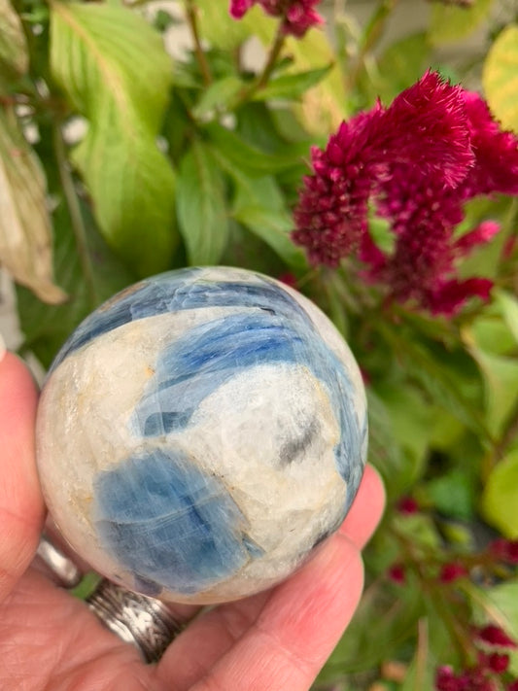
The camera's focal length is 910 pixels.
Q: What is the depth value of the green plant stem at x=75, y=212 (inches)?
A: Roughly 11.1 inches from the viewpoint.
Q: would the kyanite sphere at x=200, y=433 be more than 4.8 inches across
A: No.
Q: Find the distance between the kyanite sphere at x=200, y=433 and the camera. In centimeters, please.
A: Close to 18.3 centimeters.
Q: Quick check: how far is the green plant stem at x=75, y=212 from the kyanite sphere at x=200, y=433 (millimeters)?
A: 124 millimeters or so.
